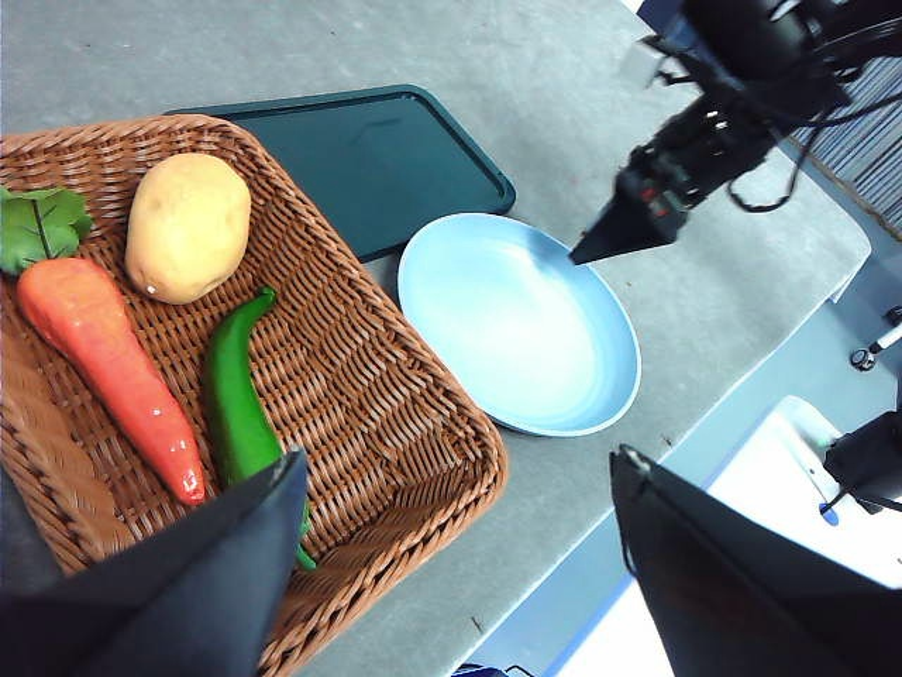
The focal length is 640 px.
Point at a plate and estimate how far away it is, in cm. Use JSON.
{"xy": [564, 401], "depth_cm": 46.7}
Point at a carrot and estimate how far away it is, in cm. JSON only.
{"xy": [113, 375], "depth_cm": 29.3}
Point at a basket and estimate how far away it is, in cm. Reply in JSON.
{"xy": [381, 409], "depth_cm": 36.3}
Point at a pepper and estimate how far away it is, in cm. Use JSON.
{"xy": [244, 418], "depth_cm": 31.0}
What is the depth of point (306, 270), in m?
0.384
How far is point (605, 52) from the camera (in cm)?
88.6
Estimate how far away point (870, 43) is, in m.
0.367
